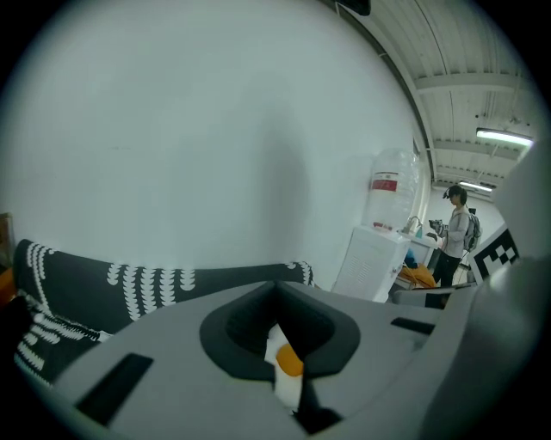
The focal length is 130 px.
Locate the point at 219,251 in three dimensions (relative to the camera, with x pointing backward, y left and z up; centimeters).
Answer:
(-42.3, 18.4, -11.7)

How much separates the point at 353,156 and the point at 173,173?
0.794 meters

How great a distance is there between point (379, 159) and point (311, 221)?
59.8cm

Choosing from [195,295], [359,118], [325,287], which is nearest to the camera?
[195,295]

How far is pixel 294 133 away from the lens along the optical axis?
0.437 metres

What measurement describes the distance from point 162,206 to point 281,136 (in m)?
0.448

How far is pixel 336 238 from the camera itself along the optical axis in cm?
68.2

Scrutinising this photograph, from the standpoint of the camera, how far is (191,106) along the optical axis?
279 mm

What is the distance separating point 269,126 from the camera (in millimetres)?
393

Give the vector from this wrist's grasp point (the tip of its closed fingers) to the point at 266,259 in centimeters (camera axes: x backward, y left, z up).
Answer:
(-40.2, 3.7, -11.5)

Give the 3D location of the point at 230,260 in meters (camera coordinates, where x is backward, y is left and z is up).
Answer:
(-0.446, 0.156, -0.157)

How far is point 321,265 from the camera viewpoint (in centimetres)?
68.5

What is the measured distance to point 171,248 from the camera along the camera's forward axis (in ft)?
1.152

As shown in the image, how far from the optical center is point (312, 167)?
0.504 m

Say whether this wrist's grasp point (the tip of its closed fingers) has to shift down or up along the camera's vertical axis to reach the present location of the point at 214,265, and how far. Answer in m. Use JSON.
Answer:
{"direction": "down", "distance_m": 0.119}

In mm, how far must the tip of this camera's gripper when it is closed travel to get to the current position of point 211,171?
367

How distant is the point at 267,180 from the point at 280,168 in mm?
66

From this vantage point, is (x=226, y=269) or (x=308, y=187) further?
(x=308, y=187)

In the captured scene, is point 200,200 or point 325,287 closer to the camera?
point 200,200

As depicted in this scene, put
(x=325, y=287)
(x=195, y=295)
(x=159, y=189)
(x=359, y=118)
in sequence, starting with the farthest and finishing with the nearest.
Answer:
(x=325, y=287) → (x=359, y=118) → (x=195, y=295) → (x=159, y=189)

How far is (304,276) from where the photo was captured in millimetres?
541

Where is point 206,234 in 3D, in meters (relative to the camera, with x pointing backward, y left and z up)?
(-0.392, 0.217, -0.054)

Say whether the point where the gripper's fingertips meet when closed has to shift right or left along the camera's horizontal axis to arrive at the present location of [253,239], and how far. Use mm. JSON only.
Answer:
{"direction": "left", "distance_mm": 81}

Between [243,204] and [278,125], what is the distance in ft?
1.002

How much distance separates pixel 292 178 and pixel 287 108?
26.8 centimetres

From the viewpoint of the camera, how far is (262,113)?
372 mm

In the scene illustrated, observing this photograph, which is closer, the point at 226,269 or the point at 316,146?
the point at 226,269
